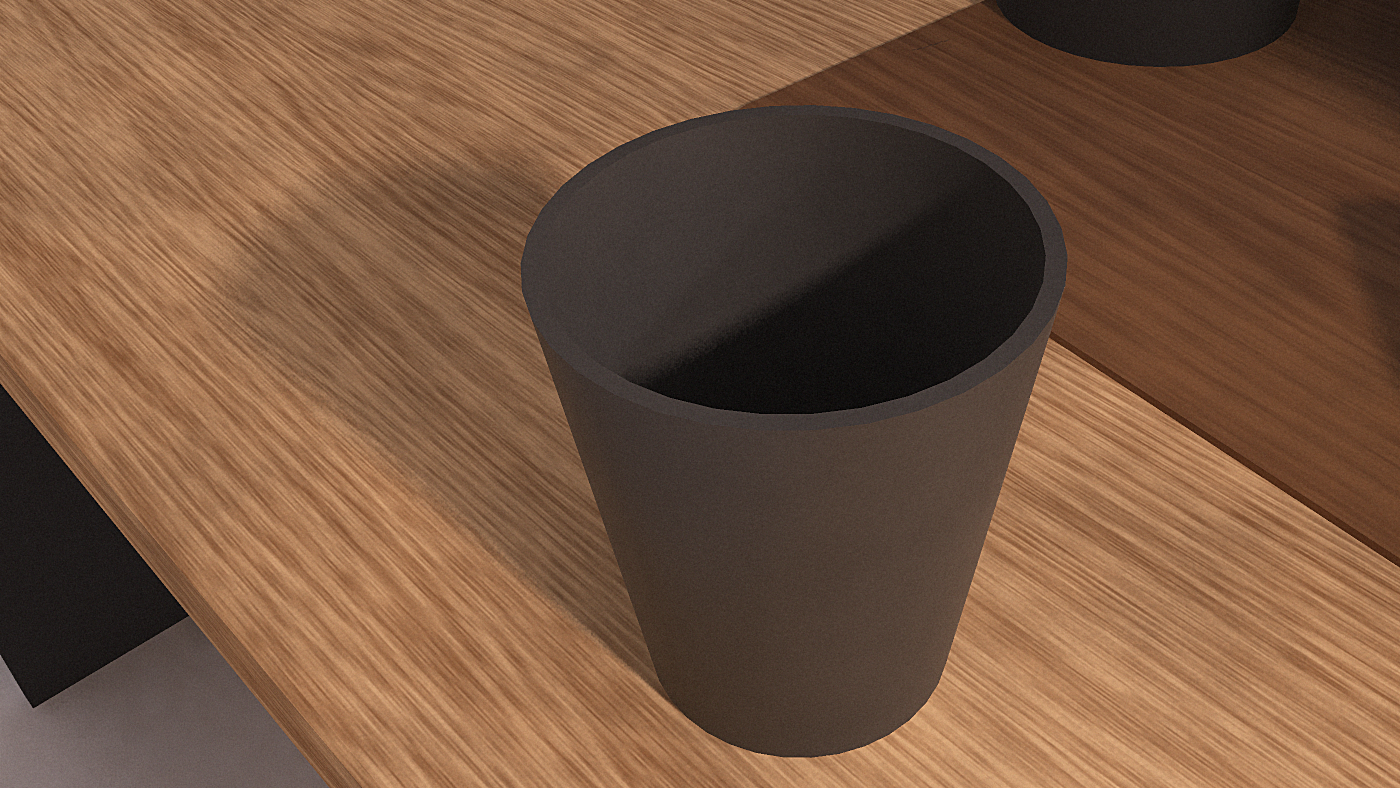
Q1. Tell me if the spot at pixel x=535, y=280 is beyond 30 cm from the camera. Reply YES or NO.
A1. NO

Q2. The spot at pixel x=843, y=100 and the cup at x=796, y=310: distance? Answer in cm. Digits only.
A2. 16.2

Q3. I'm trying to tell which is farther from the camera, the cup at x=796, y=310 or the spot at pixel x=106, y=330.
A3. spot at pixel x=106, y=330

